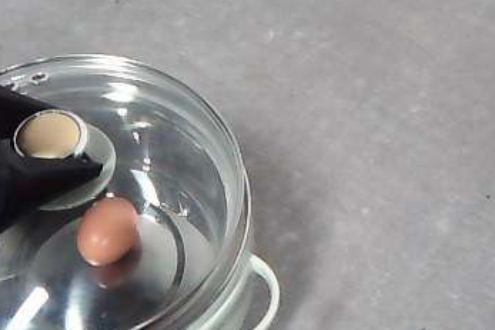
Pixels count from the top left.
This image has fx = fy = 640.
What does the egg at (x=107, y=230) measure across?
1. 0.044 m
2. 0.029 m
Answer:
1. 0.044 m
